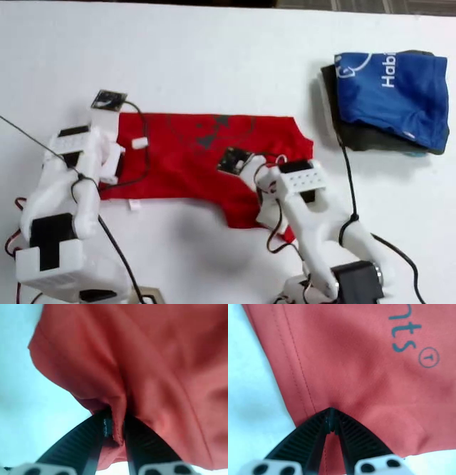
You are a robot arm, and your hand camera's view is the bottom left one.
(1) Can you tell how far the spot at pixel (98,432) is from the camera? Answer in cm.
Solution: 10.6 centimeters
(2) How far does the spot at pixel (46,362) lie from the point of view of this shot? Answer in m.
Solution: 0.105 meters
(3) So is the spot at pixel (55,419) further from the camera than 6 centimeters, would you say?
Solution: yes
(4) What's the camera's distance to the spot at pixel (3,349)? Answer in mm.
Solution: 104 millimeters
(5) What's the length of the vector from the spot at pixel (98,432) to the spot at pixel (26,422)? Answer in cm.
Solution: 5.6 centimeters
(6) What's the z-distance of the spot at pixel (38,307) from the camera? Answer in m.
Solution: 0.091 meters
